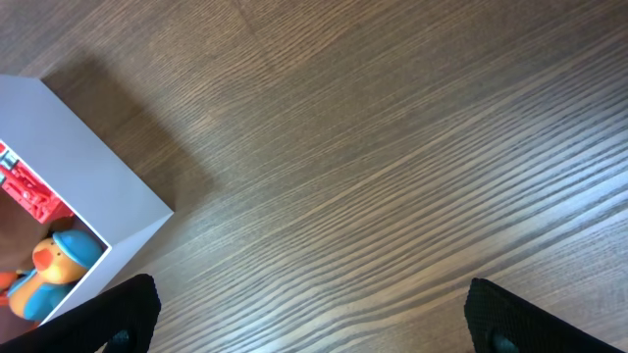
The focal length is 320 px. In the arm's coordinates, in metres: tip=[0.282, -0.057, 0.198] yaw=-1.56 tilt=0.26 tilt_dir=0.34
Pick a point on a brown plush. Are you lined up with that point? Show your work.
Brown plush: at (23, 230)
Spot straight below the gripper: (331, 172)
Error right in the picture ≈ -0.284 m
Error up in the picture ≈ -0.053 m
Picture right, in the arm's axes = (cos(yaw), sin(yaw)) = (cos(-1.56), sin(-1.56)) = (0.011, -1.000)
Picture up, in the arm's axes = (-sin(yaw), cos(yaw)) = (1.000, 0.011)
Move = error right × picture right + error up × picture up = -0.284 × (0.011, -1.000) + (-0.053) × (1.000, 0.011) = (-0.056, 0.283) m
New position = tip + move = (0.282, -0.057) + (-0.056, 0.283) = (0.226, 0.226) m
Length of the move = √((-0.056)² + 0.283²) = 0.288 m
Lined up (within 0.02 m)? 0.288 ≥ 0.02, so no
